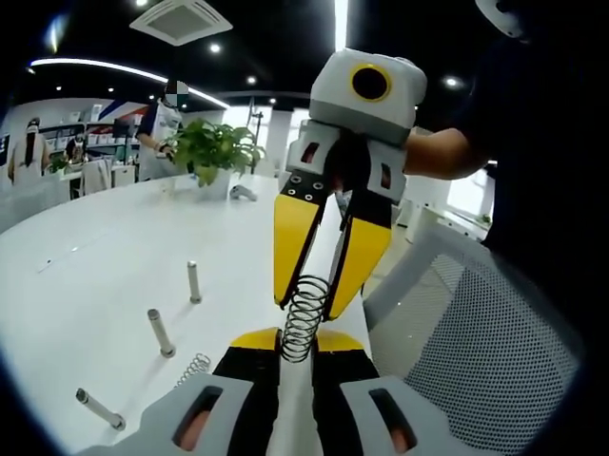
Operator: Find out if the white pot seen at <217, 183> is farther than 100 centimeters from the camera
(yes/no)
Robot: No.
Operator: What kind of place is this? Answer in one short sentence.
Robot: It looks like an indoor office or workshop with a dark ceiling and bright lights.
Operator: which one closer to camera, the surface at <315, 105> or the green plant seen at <214, 146>?
Robot: surface at <315, 105>
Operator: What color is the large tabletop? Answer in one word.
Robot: White
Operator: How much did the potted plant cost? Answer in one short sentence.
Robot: The photo doesn't show what the plant cost, so I can't tell.
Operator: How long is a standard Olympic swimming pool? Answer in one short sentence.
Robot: A standard Olympic swimming pool is 50 meters long.
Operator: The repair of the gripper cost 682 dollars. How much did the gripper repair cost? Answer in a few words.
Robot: 682 dollars
